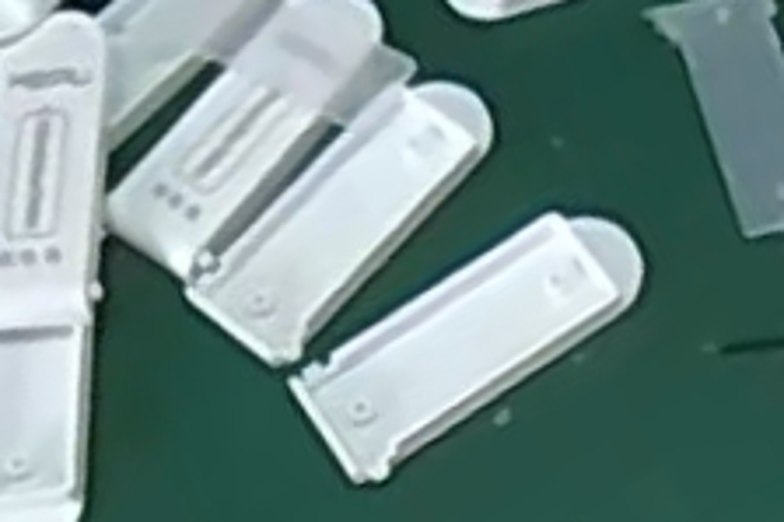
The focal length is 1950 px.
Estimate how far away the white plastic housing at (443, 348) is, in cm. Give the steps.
Opposite edges: (322, 438), (634, 238)
Real size ≈ 5.9 cm
Size in the image = √((634 − 322)² + (438 − 238)²) = 371 px
Distance = focal length × real size ÷ size in the image = 1950 × 5.9 ÷ 371 = 31.0 cm
